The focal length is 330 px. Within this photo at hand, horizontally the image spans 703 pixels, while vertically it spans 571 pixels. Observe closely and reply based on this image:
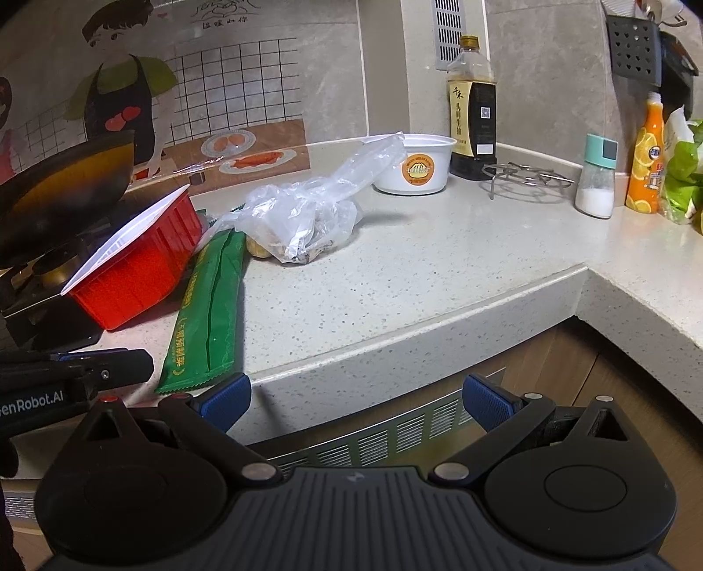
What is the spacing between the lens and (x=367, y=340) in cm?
20.1

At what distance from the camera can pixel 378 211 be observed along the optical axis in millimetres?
409

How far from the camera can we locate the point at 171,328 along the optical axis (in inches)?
8.70

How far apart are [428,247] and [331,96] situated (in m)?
0.525

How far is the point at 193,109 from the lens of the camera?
1.752 ft

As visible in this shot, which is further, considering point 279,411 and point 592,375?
point 592,375

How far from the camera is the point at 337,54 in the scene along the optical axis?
0.577 metres

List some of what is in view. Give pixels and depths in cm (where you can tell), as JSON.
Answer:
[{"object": "salt shaker", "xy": [596, 180], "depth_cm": 34.9}, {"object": "wire trivet", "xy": [523, 176]}, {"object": "wrapper", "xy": [207, 316], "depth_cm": 19.8}, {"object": "orange bottle", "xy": [646, 158]}, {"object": "sauce bottle", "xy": [472, 110], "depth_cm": 45.9}]

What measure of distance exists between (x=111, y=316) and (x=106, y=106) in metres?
0.577

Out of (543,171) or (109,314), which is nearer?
(109,314)

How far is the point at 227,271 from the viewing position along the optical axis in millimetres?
245

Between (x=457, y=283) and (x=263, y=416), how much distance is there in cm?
17.2

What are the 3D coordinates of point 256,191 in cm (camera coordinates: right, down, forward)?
(-9.2, -9.9, 28.3)

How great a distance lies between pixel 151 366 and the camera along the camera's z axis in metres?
0.156

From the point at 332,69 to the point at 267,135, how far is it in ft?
0.684

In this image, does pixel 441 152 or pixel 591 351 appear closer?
pixel 591 351

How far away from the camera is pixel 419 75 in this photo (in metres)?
0.484

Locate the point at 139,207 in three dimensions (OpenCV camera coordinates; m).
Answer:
(-0.466, -0.196, 0.575)
